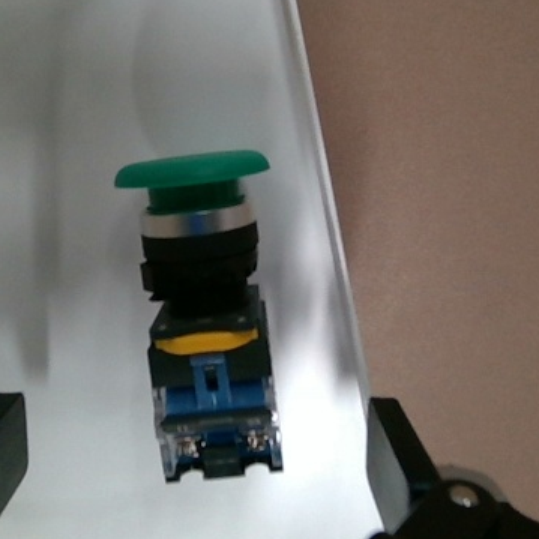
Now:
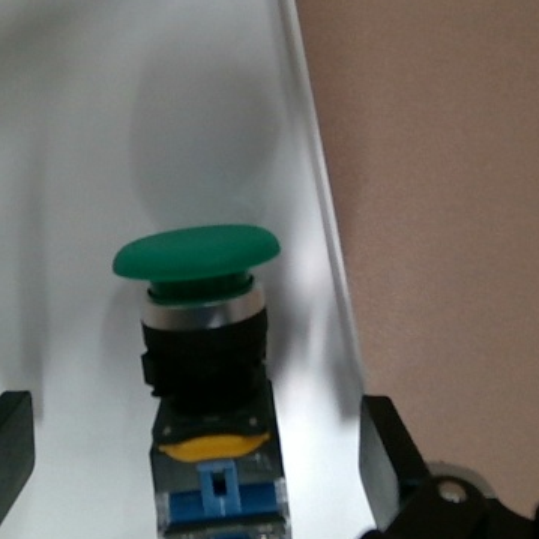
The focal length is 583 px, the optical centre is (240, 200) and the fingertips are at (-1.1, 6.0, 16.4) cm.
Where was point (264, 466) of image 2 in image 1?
[253, 363]
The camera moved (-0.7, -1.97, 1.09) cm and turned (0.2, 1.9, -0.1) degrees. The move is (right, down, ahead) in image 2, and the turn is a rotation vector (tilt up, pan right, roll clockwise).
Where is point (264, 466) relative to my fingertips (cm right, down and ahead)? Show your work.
Match in image 1: (253, 363)
Lens distortion: small
Without the rotation = (253, 363) rotated by (-0.2, -1.9, 0.1) degrees = (233, 365)
Parallax in y = 365 − 466 = -101 px
Pixels from centre = 365 − 200 = 165 px
Depth = (focal length × move down − pixels from centre × move ahead) / parallax = (583 × (-1.97) − 165 × 1.09) / (-101) = (-1148.51 − 179.85) / (-101) = -1328.36 / (-101) = 13.2 cm
Right of the camera = (x − centre x) × depth / focal length = (264 − 240) × 13.2 / 583 = 0.5 cm
Down from the camera = (y − centre y) × depth / focal length = (466 − 200) × 13.2 / 583 = 6.0 cm
From the fingertips = (right, down, depth) − fingertips = (0.5, 6.0, 13.2) − (-1.1, 6.0, 16.4) = (1.6, 0.0, -3.2) cm
Between the fingers? maybe
